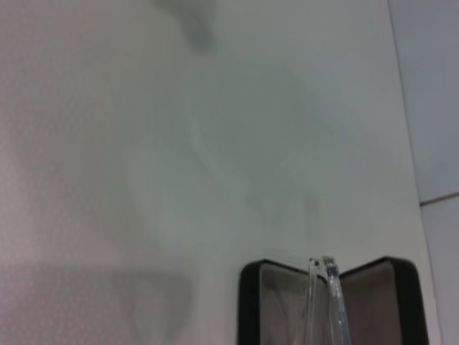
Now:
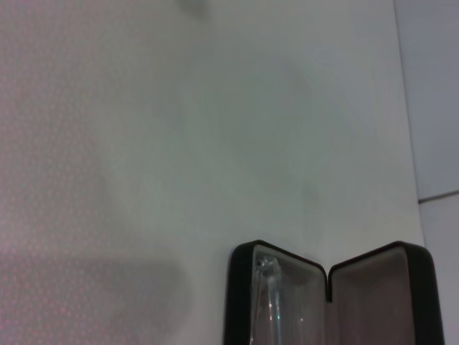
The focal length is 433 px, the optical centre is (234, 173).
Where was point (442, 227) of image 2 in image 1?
[443, 228]
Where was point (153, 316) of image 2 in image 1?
[175, 331]
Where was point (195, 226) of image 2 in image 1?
[208, 250]
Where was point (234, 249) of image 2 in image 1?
[243, 267]
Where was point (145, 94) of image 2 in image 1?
[160, 140]
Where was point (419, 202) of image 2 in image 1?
[421, 205]
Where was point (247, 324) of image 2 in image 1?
[256, 334]
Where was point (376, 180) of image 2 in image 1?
[377, 189]
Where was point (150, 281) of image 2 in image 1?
[171, 302]
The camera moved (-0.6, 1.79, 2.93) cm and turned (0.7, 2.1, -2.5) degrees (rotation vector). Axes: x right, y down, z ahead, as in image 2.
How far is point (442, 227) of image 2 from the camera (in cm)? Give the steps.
Match in image 1: (443, 228)
Lens distortion: small
With the camera's turn undone = (443, 228) rotated by (-0.7, -2.1, 2.5) degrees = (421, 241)
Shift in x = 421 - 442 = -21 px
Pixels from centre = 421 - 234 = 187 px
Depth = (focal length × move right - pixels from centre × move ahead) / shift = (433 × (-0.6) - 187 × 2.93) / (-21) = (-259.8 - 547.91) / (-21) = -807.71 / (-21) = 38.5 cm
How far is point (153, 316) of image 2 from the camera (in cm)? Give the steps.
Match in image 1: (175, 331)
Lens distortion: small
With the camera's turn undone = (175, 331) rotated by (-0.7, -2.1, 2.5) degrees = (151, 335)
Shift in y = 335 - 316 = 19 px
Pixels from centre = 335 - 173 = 162 px
Depth = (focal length × move down - pixels from centre × move ahead) / shift = (433 × 1.79 - 162 × 2.93) / 19 = (775.07 - 474.66) / 19 = 300.41 / 19 = 15.8 cm
